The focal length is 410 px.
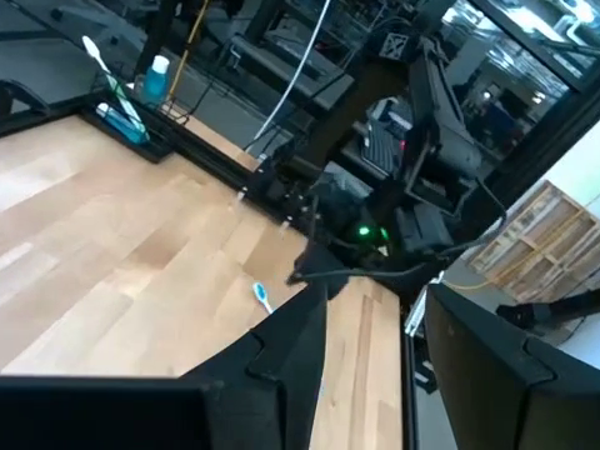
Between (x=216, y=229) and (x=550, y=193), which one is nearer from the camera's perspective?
(x=216, y=229)

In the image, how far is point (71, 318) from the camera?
0.46 m

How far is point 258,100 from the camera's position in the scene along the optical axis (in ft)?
11.34

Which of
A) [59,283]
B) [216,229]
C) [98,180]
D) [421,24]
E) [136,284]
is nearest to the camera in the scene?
[59,283]

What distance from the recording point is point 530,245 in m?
3.43

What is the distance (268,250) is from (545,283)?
360.4 centimetres

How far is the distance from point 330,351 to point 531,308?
1.607 feet

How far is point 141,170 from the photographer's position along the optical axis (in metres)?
0.72

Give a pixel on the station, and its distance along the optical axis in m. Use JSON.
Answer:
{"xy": [134, 121], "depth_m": 0.749}

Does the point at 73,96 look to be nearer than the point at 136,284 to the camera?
No

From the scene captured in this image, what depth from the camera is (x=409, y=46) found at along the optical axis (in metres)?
0.54

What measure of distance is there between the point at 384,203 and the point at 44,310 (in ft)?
1.25

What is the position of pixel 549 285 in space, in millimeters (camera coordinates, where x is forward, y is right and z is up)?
(3478, 2280, -554)

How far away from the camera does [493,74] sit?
327.7 centimetres

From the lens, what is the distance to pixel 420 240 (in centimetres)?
38.2

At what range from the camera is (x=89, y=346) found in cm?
44.9

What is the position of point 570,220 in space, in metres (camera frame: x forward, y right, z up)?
(3.238, 2.314, 0.039)

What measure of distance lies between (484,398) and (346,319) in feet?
2.19
